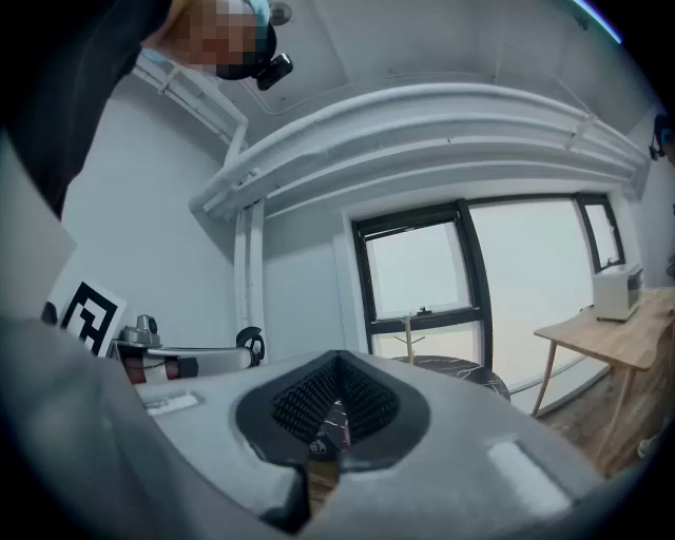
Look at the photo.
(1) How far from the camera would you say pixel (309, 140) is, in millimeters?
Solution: Around 772 mm.
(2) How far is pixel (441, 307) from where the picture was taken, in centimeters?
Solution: Looks like 113 cm.
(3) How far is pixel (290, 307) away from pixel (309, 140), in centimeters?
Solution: Estimated: 112 cm.
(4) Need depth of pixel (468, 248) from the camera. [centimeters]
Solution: Close to 103 cm.
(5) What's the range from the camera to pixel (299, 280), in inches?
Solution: It's about 45 in away.
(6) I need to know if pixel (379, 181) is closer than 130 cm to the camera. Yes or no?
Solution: Yes.
